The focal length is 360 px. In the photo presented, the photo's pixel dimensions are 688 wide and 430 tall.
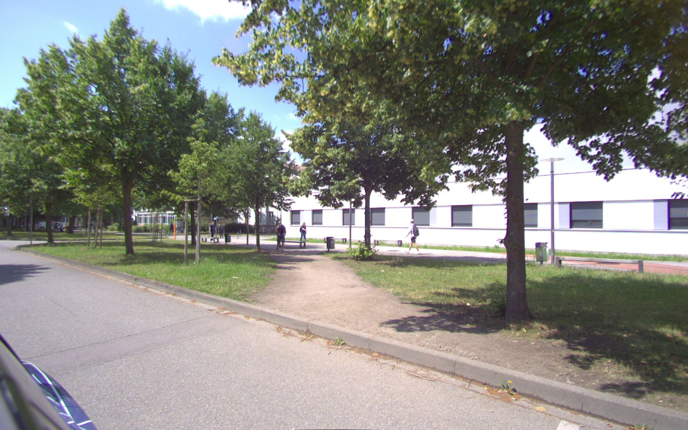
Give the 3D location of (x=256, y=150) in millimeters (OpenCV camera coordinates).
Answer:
(-4098, -3072, 17838)

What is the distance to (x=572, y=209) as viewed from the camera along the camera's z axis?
2054 cm

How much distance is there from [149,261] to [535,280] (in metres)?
12.0

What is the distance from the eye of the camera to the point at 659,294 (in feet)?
22.4

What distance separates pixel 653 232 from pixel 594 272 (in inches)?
468

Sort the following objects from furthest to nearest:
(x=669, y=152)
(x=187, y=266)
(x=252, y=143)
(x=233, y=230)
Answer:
(x=233, y=230) > (x=252, y=143) > (x=187, y=266) > (x=669, y=152)

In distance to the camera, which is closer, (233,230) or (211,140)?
(211,140)

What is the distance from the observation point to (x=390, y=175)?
1345cm

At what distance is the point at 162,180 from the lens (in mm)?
13723

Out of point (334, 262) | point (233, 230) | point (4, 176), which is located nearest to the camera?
point (334, 262)

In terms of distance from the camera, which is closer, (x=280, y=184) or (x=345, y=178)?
(x=345, y=178)

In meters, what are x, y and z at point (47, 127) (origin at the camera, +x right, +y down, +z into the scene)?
(-8.89, -2.57, 10.93)

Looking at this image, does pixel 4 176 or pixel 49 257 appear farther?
pixel 4 176

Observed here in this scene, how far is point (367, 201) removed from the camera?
13.7 m

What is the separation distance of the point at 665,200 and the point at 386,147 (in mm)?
15910

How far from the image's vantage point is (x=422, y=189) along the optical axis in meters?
13.8

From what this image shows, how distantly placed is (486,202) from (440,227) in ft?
12.0

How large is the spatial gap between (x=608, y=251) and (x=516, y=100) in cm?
2017

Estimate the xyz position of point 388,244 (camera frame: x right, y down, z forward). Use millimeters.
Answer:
(3977, 2327, 28237)

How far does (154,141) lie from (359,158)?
696cm

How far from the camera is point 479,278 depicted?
29.6 feet

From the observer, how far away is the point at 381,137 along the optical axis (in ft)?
42.2

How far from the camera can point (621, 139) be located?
5920mm
